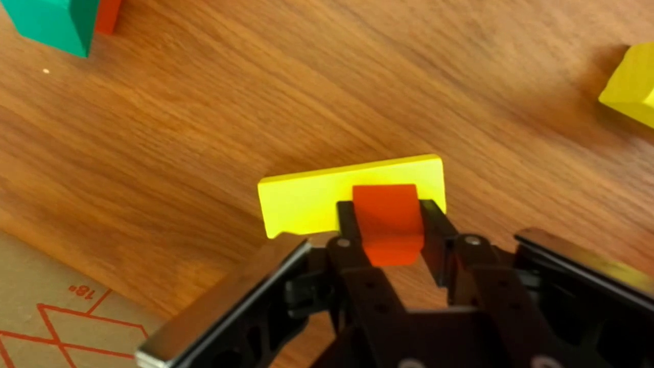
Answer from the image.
Camera distance of the orange block near (389,224)? No need to be exact. Answer in a sentence.
=> Relative to the camera, the orange block near (389,224) sits at a depth of 16 centimeters.
Camera distance of the point at (389,215)? No need to be exact. Answer in a sentence.
=> Relative to the camera, the point at (389,215) sits at a depth of 16 centimeters.
Camera distance of the point at (335,73)? No need to be exact. Answer in a sentence.
=> Relative to the camera, the point at (335,73) sits at a depth of 19 centimeters.
Camera distance of the point at (530,62)? No need to be exact. Answer in a sentence.
=> Relative to the camera, the point at (530,62) sits at a depth of 18 centimeters.
Camera distance of the point at (574,147)? No need to be exact. Answer in a sentence.
=> Relative to the camera, the point at (574,147) sits at a depth of 19 centimeters.
Camera distance of the point at (203,167)? No need to be exact. Answer in a sentence.
=> Relative to the camera, the point at (203,167) sits at a depth of 20 centimeters.
Is the point at (253,147) in excess of 12 centimeters from the lens? (yes/no)
=> yes
